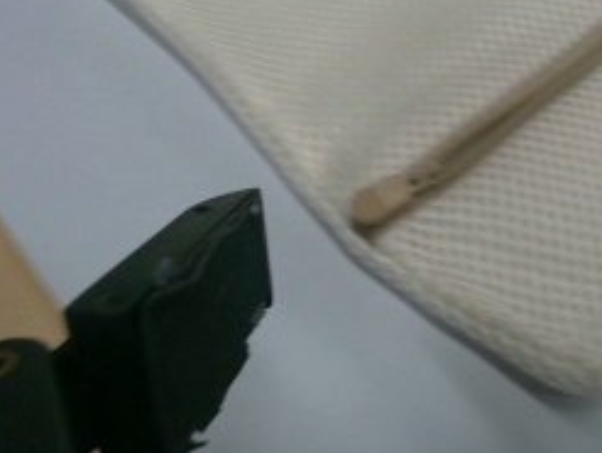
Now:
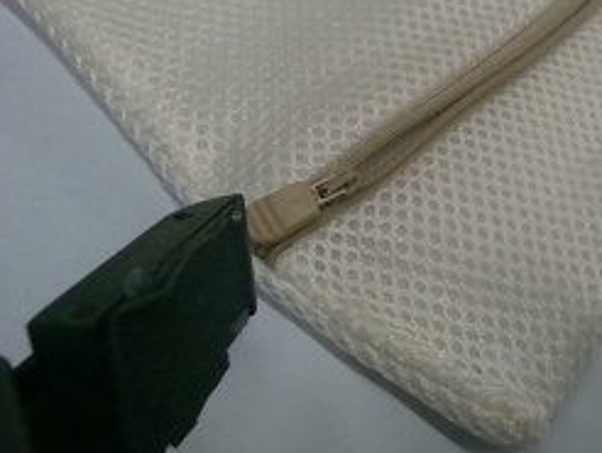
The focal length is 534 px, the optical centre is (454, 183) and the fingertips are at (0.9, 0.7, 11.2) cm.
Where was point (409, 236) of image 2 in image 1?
[489, 218]
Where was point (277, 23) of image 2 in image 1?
[371, 47]
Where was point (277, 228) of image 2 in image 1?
[379, 212]
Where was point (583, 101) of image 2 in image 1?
out of view
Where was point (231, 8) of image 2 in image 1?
[333, 38]
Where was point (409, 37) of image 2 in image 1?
[482, 52]
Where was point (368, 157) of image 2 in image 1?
[451, 153]
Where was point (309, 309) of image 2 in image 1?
[405, 279]
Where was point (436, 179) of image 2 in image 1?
[510, 170]
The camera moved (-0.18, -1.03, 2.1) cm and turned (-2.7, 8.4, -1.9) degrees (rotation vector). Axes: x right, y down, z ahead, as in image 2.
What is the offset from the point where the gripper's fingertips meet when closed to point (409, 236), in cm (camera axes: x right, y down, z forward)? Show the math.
In image 1: (489, 218)
Lens distortion: small
Corrected for the turn = (489, 218) rotated by (2.7, -8.4, 1.9) degrees = (410, 193)
Shift in y = 193 - 236 = -43 px
Pixels from centre = 193 - 183 = 10 px
Depth = (focal length * move down - pixels from centre * move ahead) / shift = (534 * (-1.03) - 10 * 2.1) / (-43) = (-550.02 - 21) / (-43) = -571.02 / (-43) = 13.3 cm
Right of the camera = (x - centre x) * depth / focal length = (409 - 454) * 13.3 / 534 = -1.1 cm
Down from the camera = (y - centre y) * depth / focal length = (236 - 183) * 13.3 / 534 = 1.3 cm
Offset = (right, down, depth) - fingertips = (-1.1, 1.3, 13.3) - (0.9, 0.7, 11.2) = (-2.0, 0.6, 2.1) cm
If I closed now, would that point be between the fingertips? no
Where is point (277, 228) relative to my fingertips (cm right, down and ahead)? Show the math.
In image 1: (379, 212)
Lens distortion: small
Corrected for the turn = (379, 212) rotated by (2.7, -8.4, 1.9) degrees = (297, 183)
Shift in y = 183 - 228 = -45 px
Pixels from centre = 183 - 183 = 0 px
Depth = (focal length * move down - pixels from centre * move ahead) / shift = (534 * (-1.03) - 0 * 2.1) / (-45) = (-550.02 - 0) / (-45) = -550.02 / (-45) = 12.2 cm
Right of the camera = (x - centre x) * depth / focal length = (277 - 454) * 12.2 / 534 = -4.0 cm
Down from the camera = (y - centre y) * depth / focal length = (228 - 183) * 12.2 / 534 = 1.0 cm
Offset = (right, down, depth) - fingertips = (-4.0, 1.0, 12.2) - (0.9, 0.7, 11.2) = (-4.9, 0.3, 1.0) cm
If I closed now, would that point be between the fingertips? maybe
